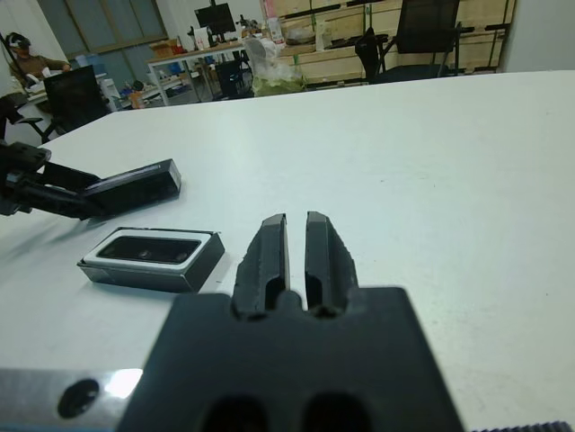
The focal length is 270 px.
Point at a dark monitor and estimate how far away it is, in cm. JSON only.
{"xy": [214, 17], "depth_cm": 320.8}
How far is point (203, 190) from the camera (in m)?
0.33
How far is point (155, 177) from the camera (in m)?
0.32
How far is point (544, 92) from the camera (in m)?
0.40
